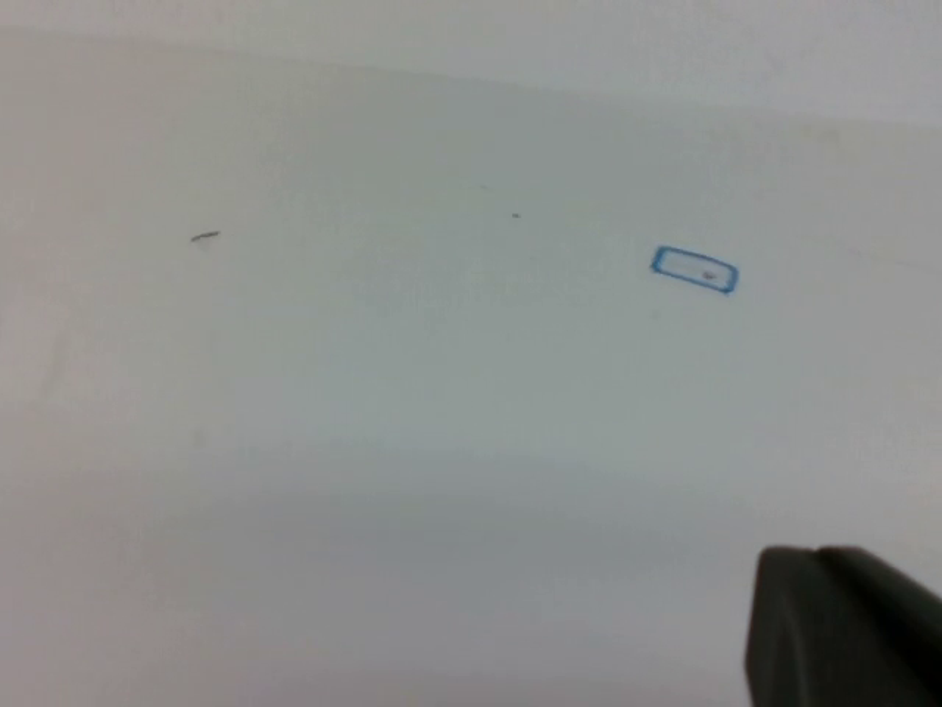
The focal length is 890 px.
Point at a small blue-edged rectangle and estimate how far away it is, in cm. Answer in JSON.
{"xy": [695, 268], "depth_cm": 42.0}
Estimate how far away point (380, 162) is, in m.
0.458
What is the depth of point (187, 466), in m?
0.302
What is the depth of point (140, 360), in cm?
33.6
